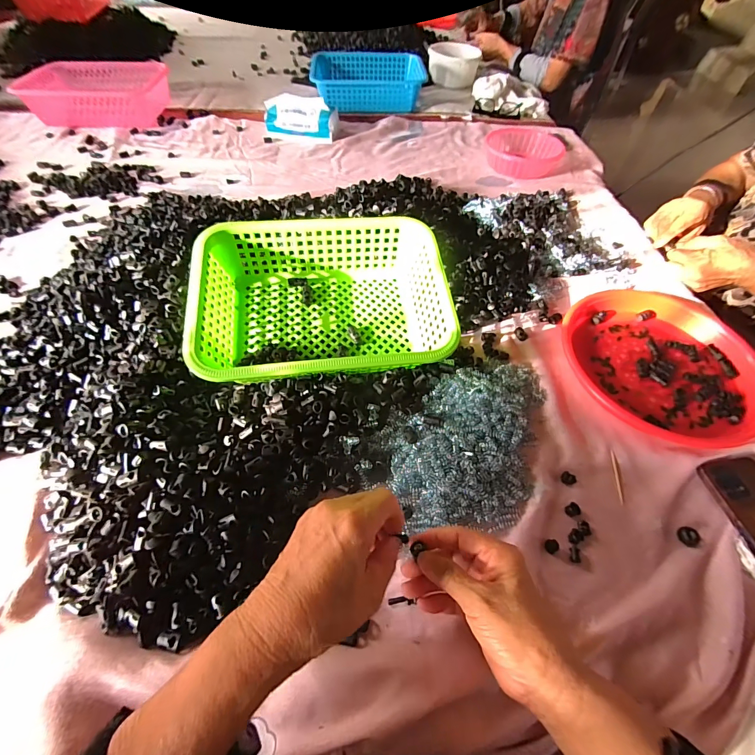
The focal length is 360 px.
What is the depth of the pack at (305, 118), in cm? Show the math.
Opposite edges: (264, 114), (338, 122)
True span ≈ 17.6 cm
Span in pixels = √((338 − 264)² + (122 − 114)²) = 74 px
Distance from the camera = focal length × true span / span in pixels = 360 × 17.6 / 74 = 85.6 cm
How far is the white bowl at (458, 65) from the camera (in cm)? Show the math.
Opposite edges: (428, 60), (481, 60)
True span ≈ 16.7 cm
Span in pixels = 481 − 428 = 53 px
Distance from the camera = focal length × true span / span in pixels = 360 × 16.7 / 53 = 113.4 cm
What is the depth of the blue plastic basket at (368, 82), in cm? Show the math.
Opposite edges: (309, 78), (427, 78)
True span ≈ 32.9 cm
Span in pixels = 427 − 309 = 118 px
Distance from the camera = focal length × true span / span in pixels = 360 × 32.9 / 118 = 100.4 cm
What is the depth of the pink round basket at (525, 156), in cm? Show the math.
Opposite edges: (485, 151), (566, 151)
True span ≈ 18.8 cm
Span in pixels = 566 − 485 = 81 px
Distance from the camera = focal length × true span / span in pixels = 360 × 18.8 / 81 = 83.6 cm
